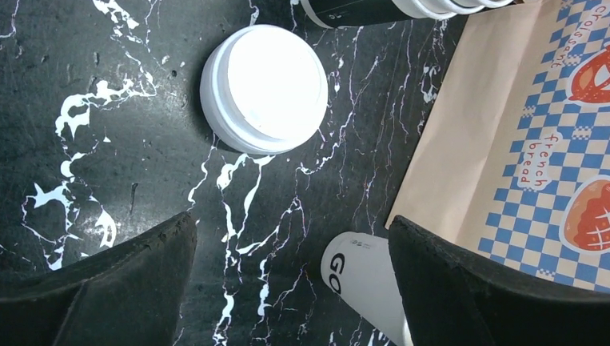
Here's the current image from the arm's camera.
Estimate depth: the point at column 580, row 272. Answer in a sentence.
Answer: By my estimate, the point at column 580, row 272 is 0.245 m from the camera.
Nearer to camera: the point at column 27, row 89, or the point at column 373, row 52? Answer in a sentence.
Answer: Depth-wise, of the point at column 27, row 89 and the point at column 373, row 52, the nearer is the point at column 27, row 89.
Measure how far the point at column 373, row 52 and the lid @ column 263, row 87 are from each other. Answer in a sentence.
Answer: Between the point at column 373, row 52 and the lid @ column 263, row 87, the distance is 0.155 m.
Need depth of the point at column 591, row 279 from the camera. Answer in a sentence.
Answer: Along the camera's viewing axis, the point at column 591, row 279 is 0.240 m out.
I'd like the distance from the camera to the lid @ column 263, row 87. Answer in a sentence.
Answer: The estimated depth of the lid @ column 263, row 87 from the camera is 0.230 m.
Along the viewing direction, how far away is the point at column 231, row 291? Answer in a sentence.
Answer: In this image, the depth of the point at column 231, row 291 is roughly 0.282 m.
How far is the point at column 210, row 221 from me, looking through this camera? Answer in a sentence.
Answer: The point at column 210, row 221 is at a depth of 0.263 m.
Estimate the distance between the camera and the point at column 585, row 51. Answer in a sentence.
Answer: In camera coordinates, the point at column 585, row 51 has a depth of 0.300 m.
